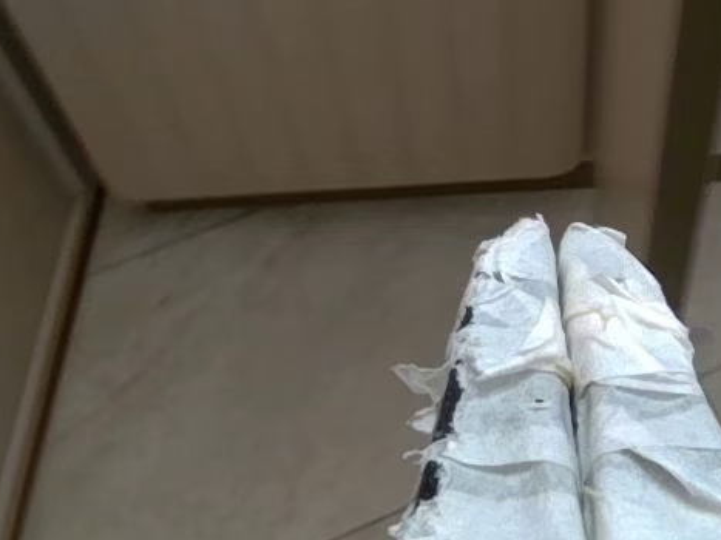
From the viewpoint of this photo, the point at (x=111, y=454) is 32 inches away.
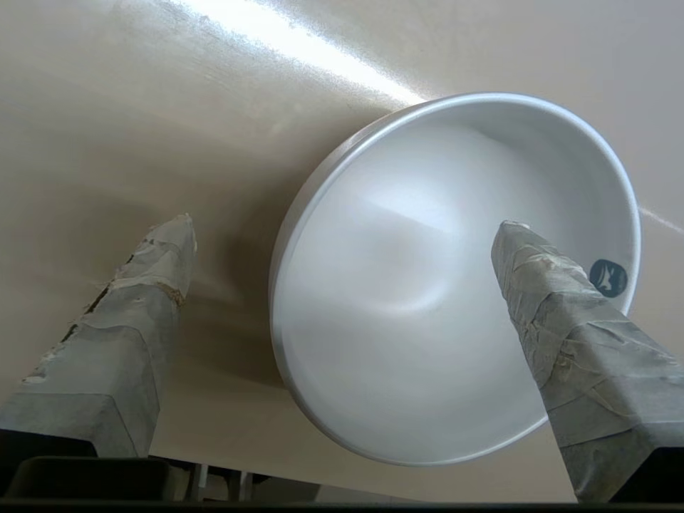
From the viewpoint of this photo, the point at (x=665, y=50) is 8 inches away.
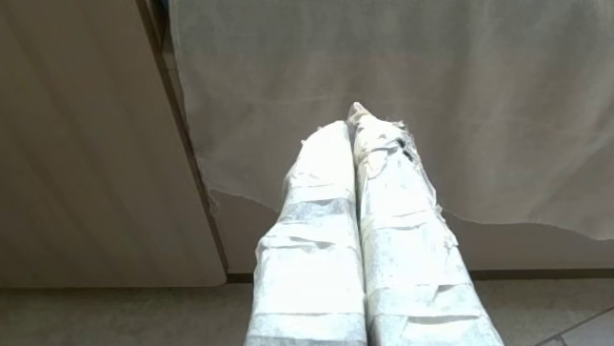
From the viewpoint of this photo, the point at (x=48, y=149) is 18 inches away.
